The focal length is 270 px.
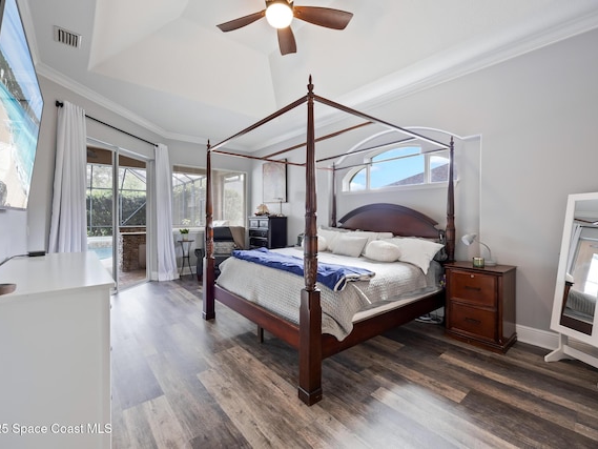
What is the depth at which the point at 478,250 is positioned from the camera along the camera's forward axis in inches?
116

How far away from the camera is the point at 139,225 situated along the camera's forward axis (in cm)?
515

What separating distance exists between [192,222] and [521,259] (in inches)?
224

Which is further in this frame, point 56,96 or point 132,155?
point 132,155

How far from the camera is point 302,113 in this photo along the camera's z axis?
4571 millimetres

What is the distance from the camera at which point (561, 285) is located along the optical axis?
2260 mm

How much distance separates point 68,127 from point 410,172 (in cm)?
429

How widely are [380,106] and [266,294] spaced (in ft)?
9.92

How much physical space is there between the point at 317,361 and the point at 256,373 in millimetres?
594

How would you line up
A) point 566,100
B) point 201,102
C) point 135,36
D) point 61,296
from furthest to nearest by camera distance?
point 201,102
point 135,36
point 566,100
point 61,296

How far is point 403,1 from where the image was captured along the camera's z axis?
2658 mm

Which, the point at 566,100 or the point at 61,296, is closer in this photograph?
the point at 61,296

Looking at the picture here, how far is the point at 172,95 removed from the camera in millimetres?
3803

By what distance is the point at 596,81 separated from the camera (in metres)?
2.23

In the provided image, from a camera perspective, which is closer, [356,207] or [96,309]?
[96,309]

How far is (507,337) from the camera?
2490mm

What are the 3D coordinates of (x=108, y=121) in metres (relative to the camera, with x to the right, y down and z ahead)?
(-2.82, -1.53, 4.15)

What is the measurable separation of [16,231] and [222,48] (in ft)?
9.85

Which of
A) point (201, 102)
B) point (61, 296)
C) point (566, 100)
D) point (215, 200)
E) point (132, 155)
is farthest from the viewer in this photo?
point (215, 200)

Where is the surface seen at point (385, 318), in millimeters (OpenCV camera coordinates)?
(754, 815, 2369)

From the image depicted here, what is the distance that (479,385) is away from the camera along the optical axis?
1.95 meters

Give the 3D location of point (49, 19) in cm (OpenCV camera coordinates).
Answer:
(-210, -173, 238)

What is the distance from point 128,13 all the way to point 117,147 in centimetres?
223
